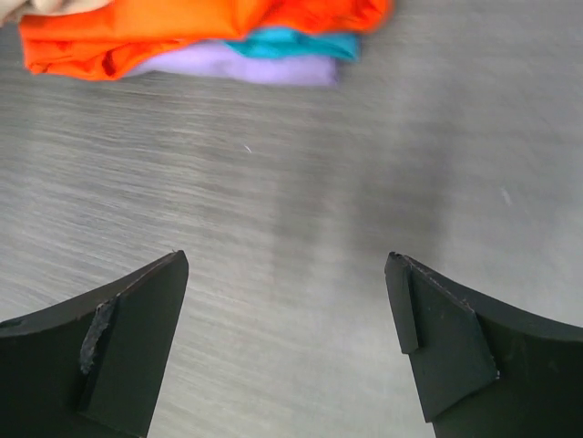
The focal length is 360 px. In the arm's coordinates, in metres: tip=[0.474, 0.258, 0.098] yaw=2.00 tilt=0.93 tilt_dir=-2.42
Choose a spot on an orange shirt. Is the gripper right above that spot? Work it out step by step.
Orange shirt: at (97, 45)
Where the gripper would land: (333, 248)
Gap right in the image ≈ -0.142 m
Gap up in the image ≈ 0.129 m
Image right, in the arm's axes = (cos(yaw), sin(yaw)) = (cos(2.00), sin(2.00)) = (-0.416, 0.909)
Image up, in the arm's axes = (-sin(yaw), cos(yaw)) = (-0.909, -0.416)
Move = gap right × image right + gap up × image up = -0.142 × (-0.416, 0.909) + 0.129 × (-0.909, -0.416) = (-0.058, -0.183) m
New position = tip + move = (0.474, 0.258) + (-0.058, -0.183) = (0.416, 0.075) m
Length of the move = √((-0.058)² + (-0.183)²) = 0.192 m
Lined up (within 0.02 m)? 0.192 ≥ 0.02, so no
